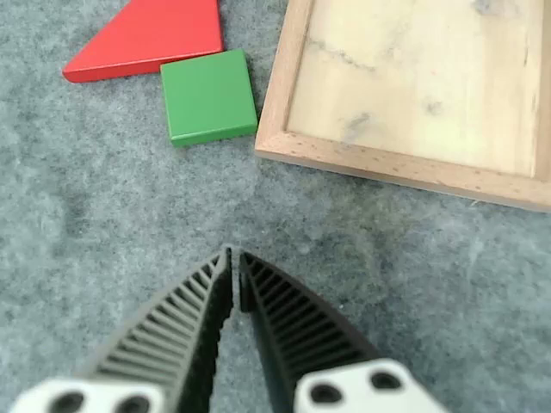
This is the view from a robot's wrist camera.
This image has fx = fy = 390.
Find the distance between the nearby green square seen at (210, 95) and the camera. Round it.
Around 17 centimetres.
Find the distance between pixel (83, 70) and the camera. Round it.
Around 17 centimetres.
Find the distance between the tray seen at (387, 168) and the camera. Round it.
Around 16 centimetres.
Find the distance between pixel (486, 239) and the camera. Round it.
Around 16 centimetres.
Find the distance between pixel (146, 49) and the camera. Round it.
Around 17 centimetres.
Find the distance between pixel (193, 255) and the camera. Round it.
Around 16 centimetres.
